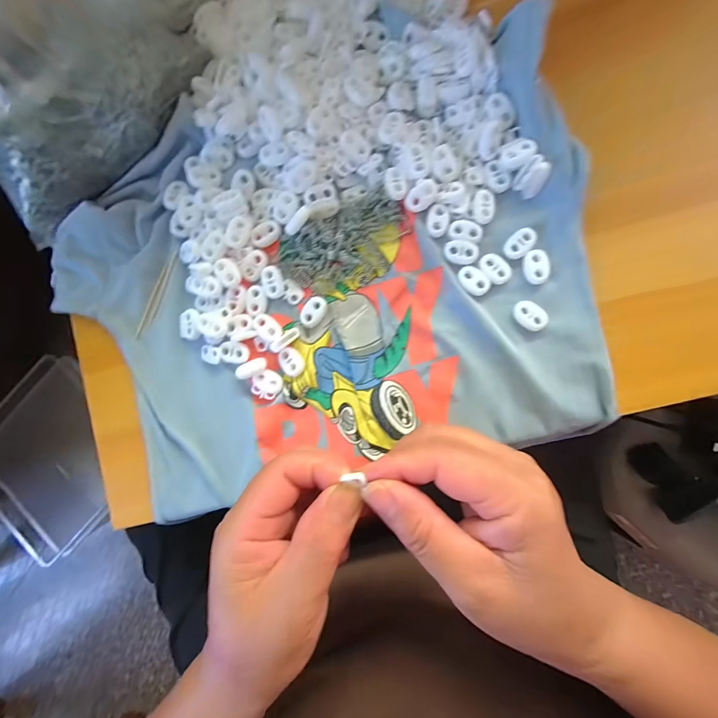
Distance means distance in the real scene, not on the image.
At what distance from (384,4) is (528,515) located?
1.054 feet

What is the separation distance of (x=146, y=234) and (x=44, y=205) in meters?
0.065

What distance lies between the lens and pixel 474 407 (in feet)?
0.745

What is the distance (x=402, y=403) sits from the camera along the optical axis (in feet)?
0.755

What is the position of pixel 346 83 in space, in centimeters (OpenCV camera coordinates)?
(-0.9, -18.4, 22.6)

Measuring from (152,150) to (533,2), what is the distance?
0.262 m

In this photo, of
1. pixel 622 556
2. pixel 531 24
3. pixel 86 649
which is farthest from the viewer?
pixel 86 649

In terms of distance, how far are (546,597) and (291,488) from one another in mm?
113

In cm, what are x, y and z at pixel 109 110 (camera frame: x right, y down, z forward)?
(-16.0, -16.0, 21.8)

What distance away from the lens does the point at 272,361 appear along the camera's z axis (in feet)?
0.776

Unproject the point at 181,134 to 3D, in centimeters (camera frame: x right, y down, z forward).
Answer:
(-12.8, -16.2, 24.4)

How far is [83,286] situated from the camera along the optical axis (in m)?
0.257

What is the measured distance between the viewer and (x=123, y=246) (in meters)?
0.250

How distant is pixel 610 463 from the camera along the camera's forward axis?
1.487 ft

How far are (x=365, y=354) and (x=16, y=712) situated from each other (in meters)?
1.454

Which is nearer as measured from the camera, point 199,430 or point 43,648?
point 199,430

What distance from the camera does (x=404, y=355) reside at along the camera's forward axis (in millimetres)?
233

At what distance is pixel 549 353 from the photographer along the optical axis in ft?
0.725

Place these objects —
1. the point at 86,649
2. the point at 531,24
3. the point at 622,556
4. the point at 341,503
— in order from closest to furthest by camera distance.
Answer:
1. the point at 341,503
2. the point at 531,24
3. the point at 622,556
4. the point at 86,649

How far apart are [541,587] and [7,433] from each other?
3.393ft

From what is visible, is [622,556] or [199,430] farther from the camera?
[622,556]

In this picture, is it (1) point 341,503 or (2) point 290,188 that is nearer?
(1) point 341,503

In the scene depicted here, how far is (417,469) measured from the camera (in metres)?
0.147
